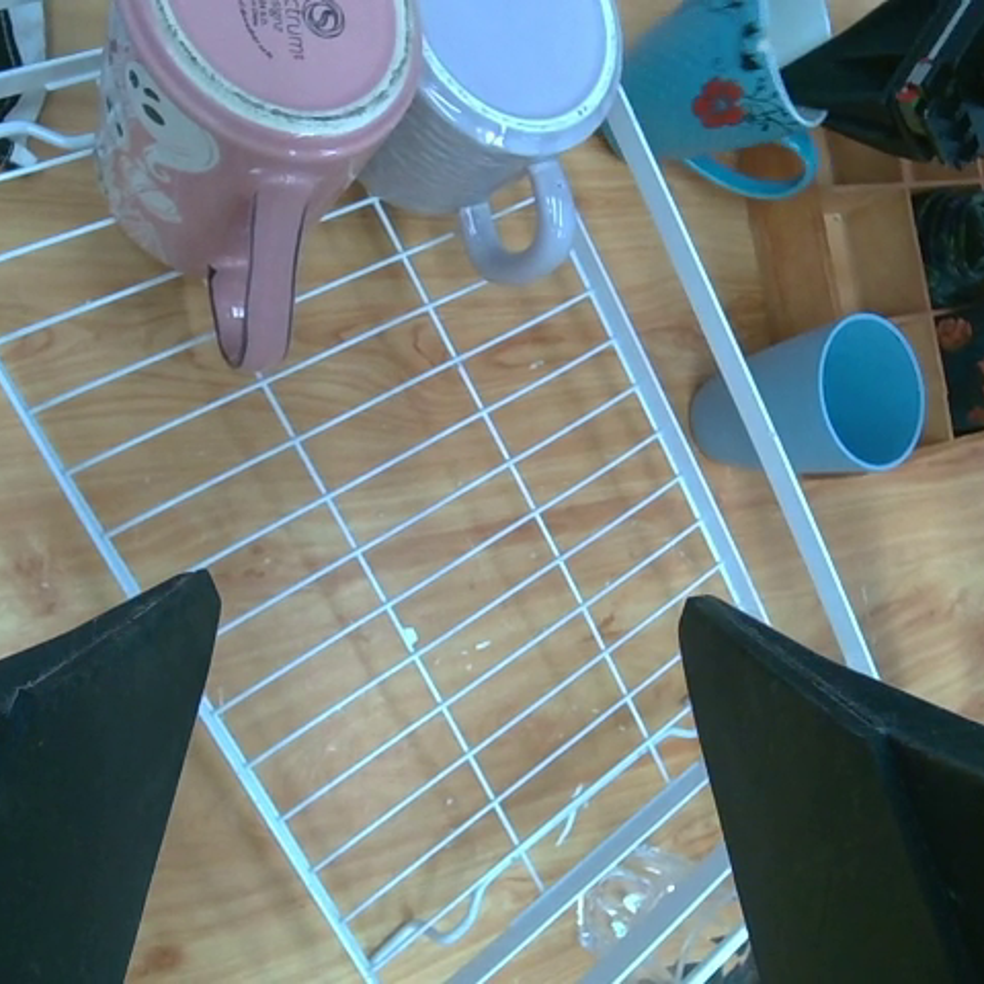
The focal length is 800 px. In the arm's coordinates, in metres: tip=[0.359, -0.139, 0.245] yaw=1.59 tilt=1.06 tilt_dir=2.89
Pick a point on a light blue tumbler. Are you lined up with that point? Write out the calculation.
Light blue tumbler: pixel (839, 384)
Spot straight below the gripper: (232, 595)
Error right in the picture ≈ 0.310 m
Error up in the picture ≈ 0.123 m
Picture right, in the arm's axes = (cos(yaw), sin(yaw)) = (cos(1.59), sin(1.59)) = (-0.019, 1.000)
Picture up, in the arm's axes = (-sin(yaw), cos(yaw)) = (-1.000, -0.019)
Move = error right × picture right + error up × picture up = 0.310 × (-0.019, 1.000) + 0.123 × (-1.000, -0.019) = (-0.129, 0.308) m
Target = tip + move = (0.359, -0.139) + (-0.129, 0.308) = (0.230, 0.169) m
Distance to move = √((-0.129)² + 0.308²) = 0.334 m
Lined up (within 0.02 m)? 0.334 ≥ 0.02, so no
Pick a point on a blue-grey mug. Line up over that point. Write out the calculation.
Blue-grey mug: pixel (704, 72)
Spot straight below the gripper: (232, 595)
Error right in the picture ≈ 0.199 m
Error up in the picture ≈ 0.262 m
Picture right, in the arm's axes = (cos(yaw), sin(yaw)) = (cos(1.59), sin(1.59)) = (-0.019, 1.000)
Picture up, in the arm's axes = (-sin(yaw), cos(yaw)) = (-1.000, -0.019)
Move = error right × picture right + error up × picture up = 0.199 × (-0.019, 1.000) + 0.262 × (-1.000, -0.019) = (-0.266, 0.194) m
Target = tip + move = (0.359, -0.139) + (-0.266, 0.194) = (0.093, 0.055) m
Distance to move = √((-0.266)² + 0.194²) = 0.329 m
Lined up before the move (within 0.02 m)? 0.329 ≥ 0.02, so no
